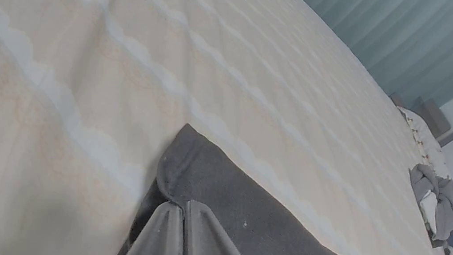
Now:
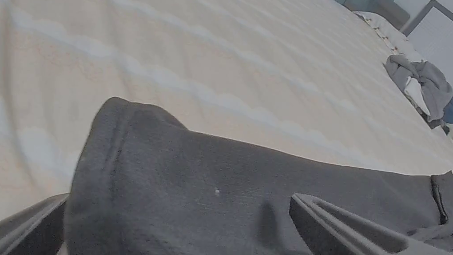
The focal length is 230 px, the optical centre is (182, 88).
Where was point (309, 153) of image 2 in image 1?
[314, 235]
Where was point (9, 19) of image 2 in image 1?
[103, 26]
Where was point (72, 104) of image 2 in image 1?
[138, 126]
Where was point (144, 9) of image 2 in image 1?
[216, 57]
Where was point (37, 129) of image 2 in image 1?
[104, 138]
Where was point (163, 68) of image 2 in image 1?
[218, 119]
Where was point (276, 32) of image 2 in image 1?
[321, 112]
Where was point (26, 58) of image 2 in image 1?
[110, 69]
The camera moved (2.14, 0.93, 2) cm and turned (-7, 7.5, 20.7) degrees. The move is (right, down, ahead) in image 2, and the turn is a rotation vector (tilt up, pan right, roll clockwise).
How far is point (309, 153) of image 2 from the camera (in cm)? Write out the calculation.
Same point in image 1: (314, 235)
Lens distortion: too large to triangulate
Depth by eye ~ 16.3 cm
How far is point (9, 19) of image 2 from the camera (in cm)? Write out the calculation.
Same point in image 1: (103, 26)
Lens distortion: too large to triangulate
Depth by eye ~ 13.1 cm
